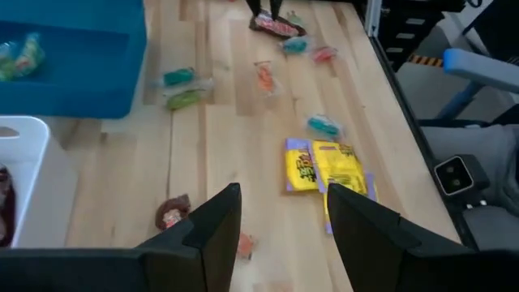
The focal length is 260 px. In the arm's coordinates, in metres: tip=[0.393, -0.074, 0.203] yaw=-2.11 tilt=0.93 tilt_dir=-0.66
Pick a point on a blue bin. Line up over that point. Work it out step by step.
Blue bin: at (101, 47)
Spot straight below the gripper: (241, 268)
Error right in the image ≈ -0.227 m
Error up in the image ≈ 0.300 m
Image right, in the arm's axes = (cos(yaw), sin(yaw)) = (cos(-2.11), sin(-2.11)) = (-0.513, -0.858)
Image up, in the arm's axes = (-sin(yaw), cos(yaw)) = (0.858, -0.513)
Move = error right × image right + error up × image up = -0.227 × (-0.513, -0.858) + 0.300 × (0.858, -0.513) = (0.374, 0.041) m
Goal = tip + move = (0.393, -0.074) + (0.374, 0.041) = (0.767, -0.033) m
Length of the move = √(0.374² + 0.041²) = 0.376 m
Lined up before moving (within 0.02 m)? 0.376 ≥ 0.02, so no
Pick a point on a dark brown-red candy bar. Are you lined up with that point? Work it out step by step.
Dark brown-red candy bar: at (281, 28)
Spot straight below the gripper: (241, 268)
Error right in the image ≈ 0.052 m
Error up in the image ≈ 0.379 m
Image right, in the arm's axes = (cos(yaw), sin(yaw)) = (cos(-2.11), sin(-2.11)) = (-0.513, -0.858)
Image up, in the arm's axes = (-sin(yaw), cos(yaw)) = (0.858, -0.513)
Move = error right × image right + error up × image up = 0.052 × (-0.513, -0.858) + 0.379 × (0.858, -0.513) = (0.299, -0.239) m
Goal = tip + move = (0.393, -0.074) + (0.299, -0.239) = (0.692, -0.313) m
Length of the move = √(0.299² + (-0.239)²) = 0.383 m
Lined up (within 0.02 m)? 0.383 ≥ 0.02, so no
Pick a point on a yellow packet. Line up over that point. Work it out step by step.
Yellow packet: at (302, 178)
Spot straight below the gripper: (241, 268)
Error right in the image ≈ 0.069 m
Error up in the image ≈ 0.102 m
Image right, in the arm's axes = (cos(yaw), sin(yaw)) = (cos(-2.11), sin(-2.11)) = (-0.513, -0.858)
Image up, in the arm's axes = (-sin(yaw), cos(yaw)) = (0.858, -0.513)
Move = error right × image right + error up × image up = 0.069 × (-0.513, -0.858) + 0.102 × (0.858, -0.513) = (0.052, -0.112) m
Goal = tip + move = (0.393, -0.074) + (0.052, -0.112) = (0.445, -0.186) m
Length of the move = √(0.052² + (-0.112)²) = 0.123 m
Lined up before moving (within 0.02 m)? 0.123 ≥ 0.02, so no
